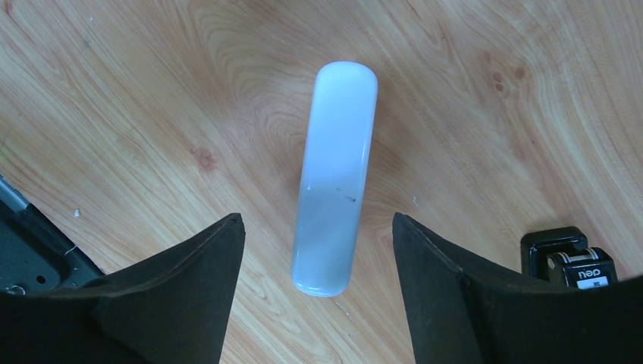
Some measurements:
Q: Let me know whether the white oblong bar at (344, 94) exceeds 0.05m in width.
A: no
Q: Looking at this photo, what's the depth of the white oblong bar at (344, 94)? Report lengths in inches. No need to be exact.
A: 5
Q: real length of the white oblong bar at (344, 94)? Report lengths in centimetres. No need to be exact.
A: 10
